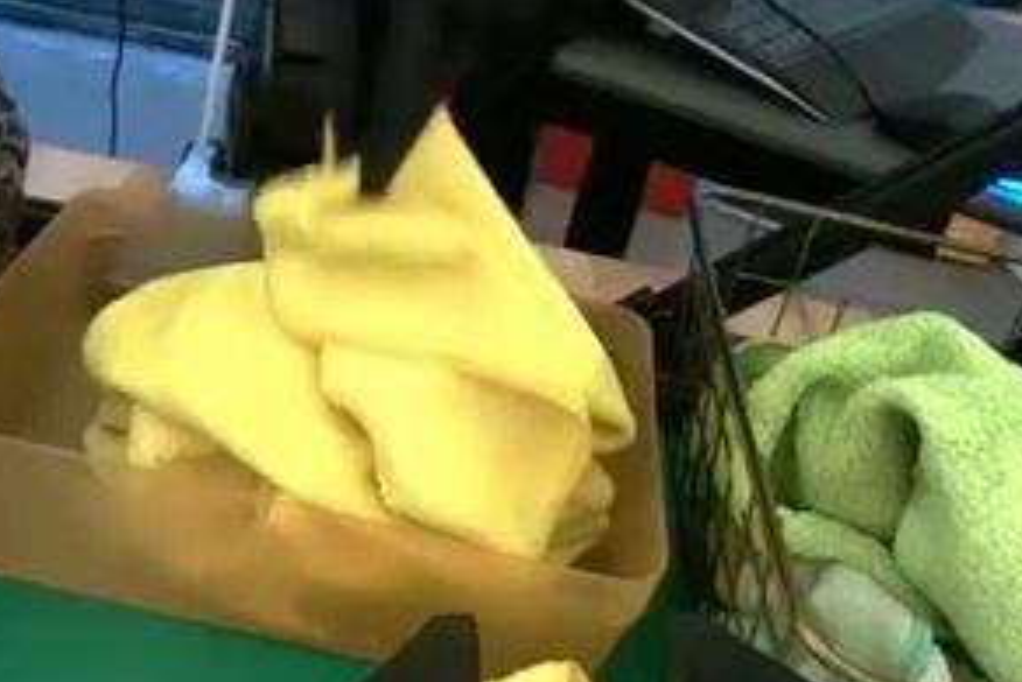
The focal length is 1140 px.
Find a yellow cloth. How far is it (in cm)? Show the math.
Position in the image: (379, 365)
Edges: (329, 509), (418, 142)
Span in the image = sqrt((418 - 329)**2 + (509 - 142)**2) = 378 px
Real span ~ 11.9 cm
Distance = focal length * real span / span in the image = 1140 * 11.9 / 378 = 35.9 cm
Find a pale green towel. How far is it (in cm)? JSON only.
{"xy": [950, 473], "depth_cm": 31.0}
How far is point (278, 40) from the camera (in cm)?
44.6
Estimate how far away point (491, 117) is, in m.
0.881
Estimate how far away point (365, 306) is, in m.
0.363
